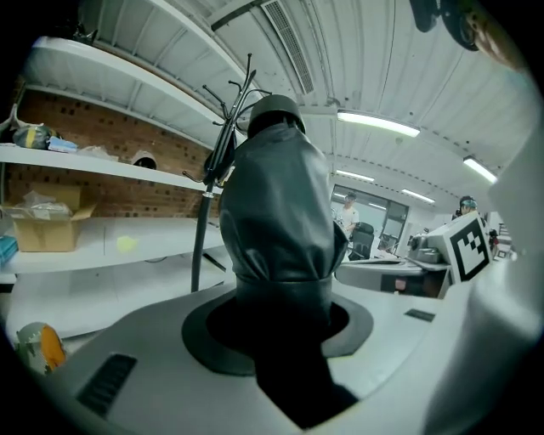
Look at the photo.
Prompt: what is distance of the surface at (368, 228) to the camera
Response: 208 cm

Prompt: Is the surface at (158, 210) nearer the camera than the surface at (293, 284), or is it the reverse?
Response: the surface at (293, 284)

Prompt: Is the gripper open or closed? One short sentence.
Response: It can't be told, as no gripper fingers are clearly visible.

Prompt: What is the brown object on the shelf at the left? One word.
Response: Box

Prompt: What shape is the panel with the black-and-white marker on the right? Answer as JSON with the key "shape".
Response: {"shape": "square"}

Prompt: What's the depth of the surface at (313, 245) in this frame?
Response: 7 cm

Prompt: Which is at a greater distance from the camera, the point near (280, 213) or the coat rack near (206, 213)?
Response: the coat rack

